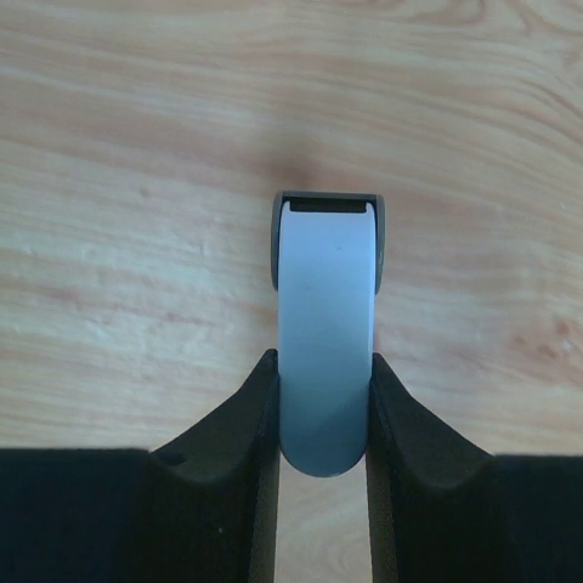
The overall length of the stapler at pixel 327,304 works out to 6.7 cm.
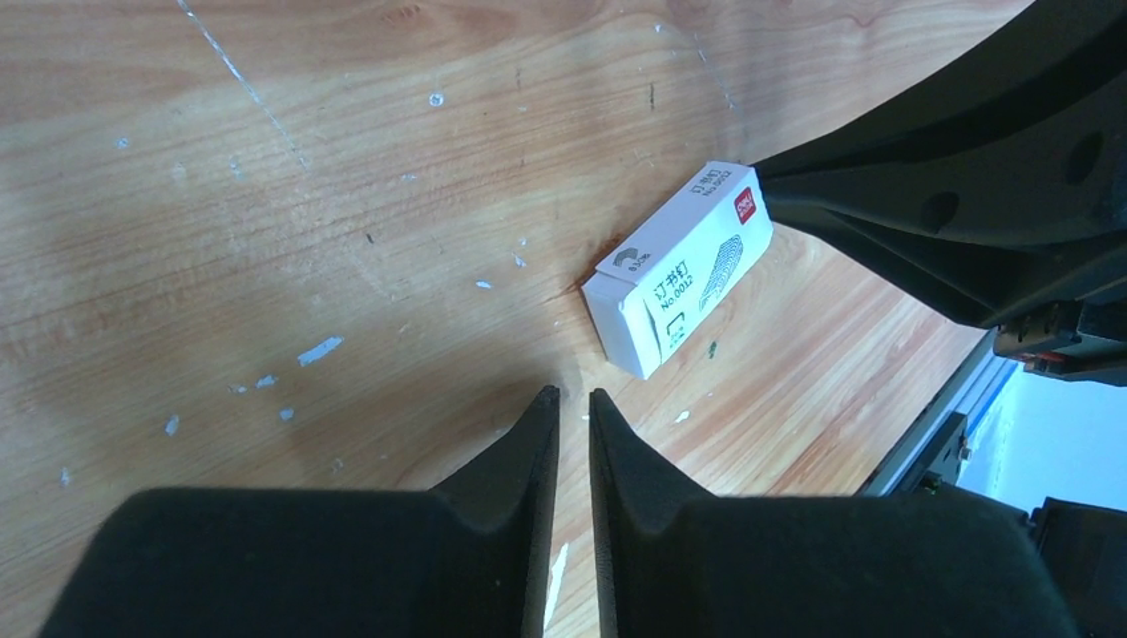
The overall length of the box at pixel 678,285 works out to 6.5 cm.
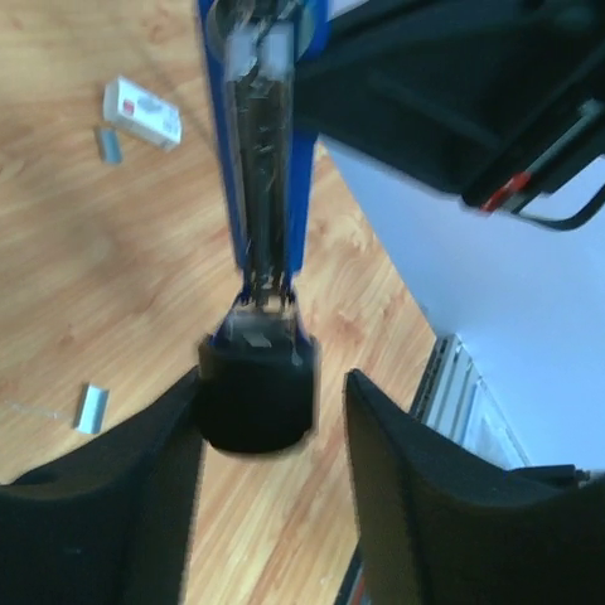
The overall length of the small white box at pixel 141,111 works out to 5.9 cm.
